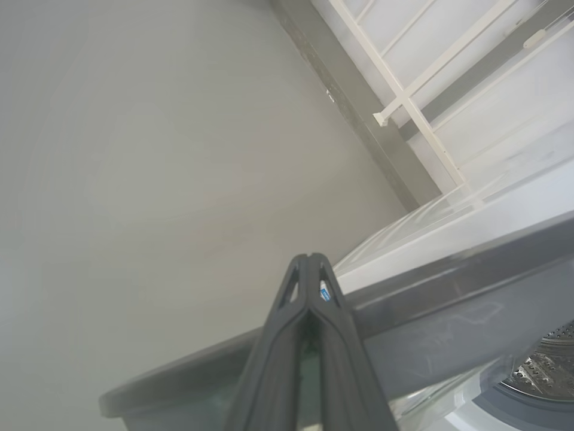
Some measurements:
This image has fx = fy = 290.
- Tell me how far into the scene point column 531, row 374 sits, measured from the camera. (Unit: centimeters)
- Around 45.8 cm
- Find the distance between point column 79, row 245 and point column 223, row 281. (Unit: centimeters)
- Around 29.6 cm
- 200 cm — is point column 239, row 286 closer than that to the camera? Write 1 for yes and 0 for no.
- 1
